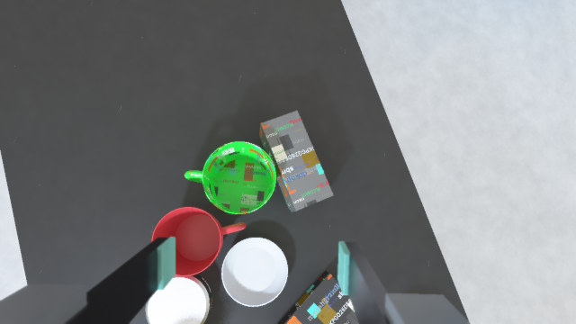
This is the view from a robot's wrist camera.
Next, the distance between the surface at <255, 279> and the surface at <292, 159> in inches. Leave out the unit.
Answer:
8
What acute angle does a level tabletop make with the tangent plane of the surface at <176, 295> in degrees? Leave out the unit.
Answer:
0
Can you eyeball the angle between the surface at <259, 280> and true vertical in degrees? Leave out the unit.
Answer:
90
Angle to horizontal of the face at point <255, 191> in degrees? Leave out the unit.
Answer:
0
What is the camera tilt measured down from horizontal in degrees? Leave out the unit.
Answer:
77
